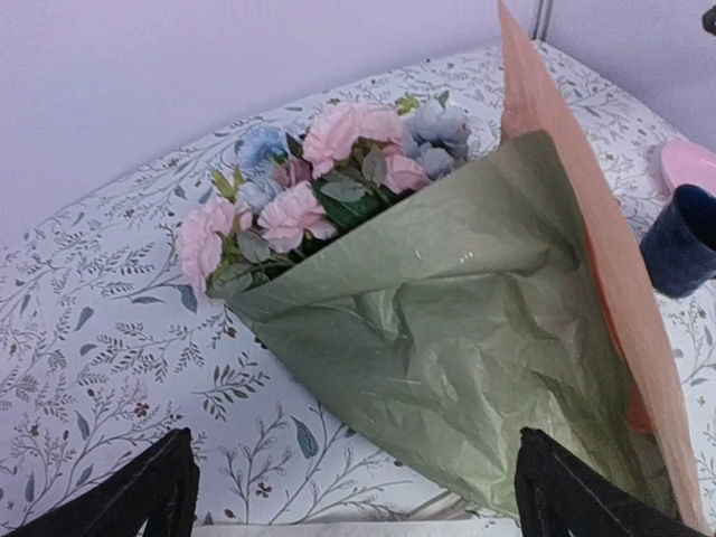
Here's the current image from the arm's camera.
If a detector's box slid from the blue bloom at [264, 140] onto the mug by mistake, did it slide left or right? right
If a robot wrongly reported which side of the blue bloom the mug is on, what did it report, left or right? left
In a depth map where nearer surfaces are rendered brighter, which of the blue bloom or the mug would appear darker? the blue bloom
If a depth map placed the mug at the distance where the blue bloom really is, would the mapped distance for the mug be too high or too low? too high
